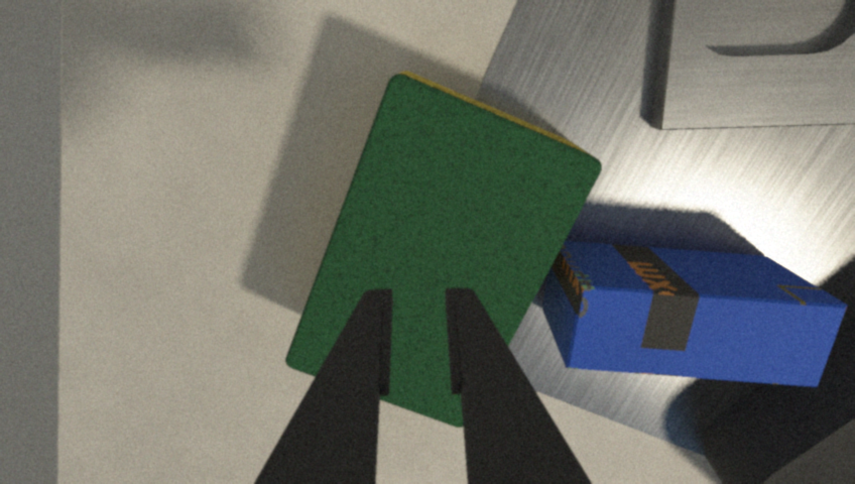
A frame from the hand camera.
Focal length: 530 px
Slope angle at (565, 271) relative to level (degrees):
90
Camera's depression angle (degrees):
71
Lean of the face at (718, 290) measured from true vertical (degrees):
1
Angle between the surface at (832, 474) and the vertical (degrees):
90
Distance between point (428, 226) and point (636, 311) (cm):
7.0
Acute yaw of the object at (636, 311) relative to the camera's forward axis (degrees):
89
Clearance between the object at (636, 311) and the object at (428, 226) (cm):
0.8
